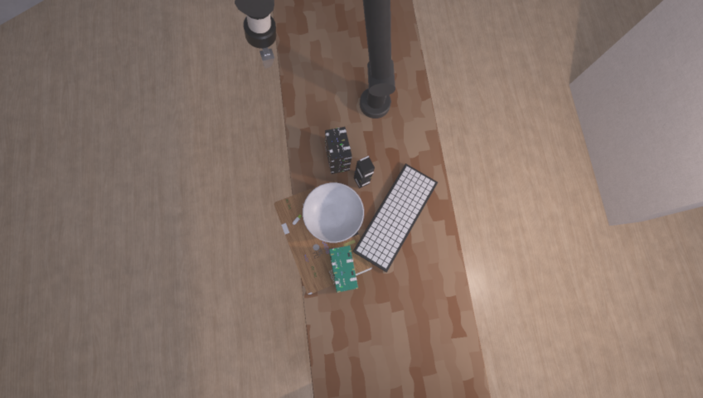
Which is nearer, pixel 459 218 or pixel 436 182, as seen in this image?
pixel 436 182

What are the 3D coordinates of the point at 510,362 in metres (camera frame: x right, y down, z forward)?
(0.828, 0.854, 2.145)

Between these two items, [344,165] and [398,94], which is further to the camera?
[398,94]

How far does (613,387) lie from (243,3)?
8.105 feet

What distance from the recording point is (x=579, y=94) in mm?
2469

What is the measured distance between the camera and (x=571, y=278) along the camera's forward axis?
7.447 ft

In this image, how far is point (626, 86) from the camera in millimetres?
2107

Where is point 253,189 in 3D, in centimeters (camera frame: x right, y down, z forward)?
(-54.7, -5.3, 229.1)

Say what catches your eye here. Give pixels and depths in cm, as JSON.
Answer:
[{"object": "bowl", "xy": [333, 212], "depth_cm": 137.7}, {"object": "box", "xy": [364, 172], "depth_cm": 123.4}, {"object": "keyboard", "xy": [395, 217], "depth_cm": 137.4}]

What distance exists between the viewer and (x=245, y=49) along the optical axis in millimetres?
2497

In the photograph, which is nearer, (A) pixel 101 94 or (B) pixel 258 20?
(B) pixel 258 20

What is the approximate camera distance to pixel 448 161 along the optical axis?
239.5cm

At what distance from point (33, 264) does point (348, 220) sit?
1.827m

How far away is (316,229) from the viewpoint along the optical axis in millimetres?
1340

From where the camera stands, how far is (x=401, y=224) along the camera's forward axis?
4.484 feet

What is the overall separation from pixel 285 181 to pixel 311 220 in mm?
1012

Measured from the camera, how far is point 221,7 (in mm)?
2558

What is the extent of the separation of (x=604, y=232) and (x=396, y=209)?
1.619 metres
